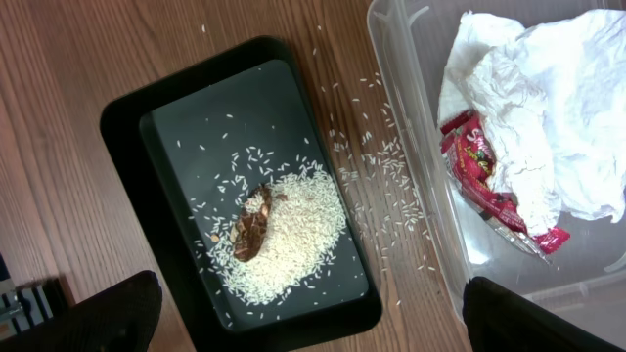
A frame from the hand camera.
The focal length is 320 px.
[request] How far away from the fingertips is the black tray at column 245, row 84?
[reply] About 243 millimeters.
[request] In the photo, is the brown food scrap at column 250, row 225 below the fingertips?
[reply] No.
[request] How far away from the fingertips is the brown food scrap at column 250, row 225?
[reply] About 208 millimeters.
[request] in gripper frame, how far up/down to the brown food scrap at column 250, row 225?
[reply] Down by 97 millimeters.
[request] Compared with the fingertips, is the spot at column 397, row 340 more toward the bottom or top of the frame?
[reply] Bottom.
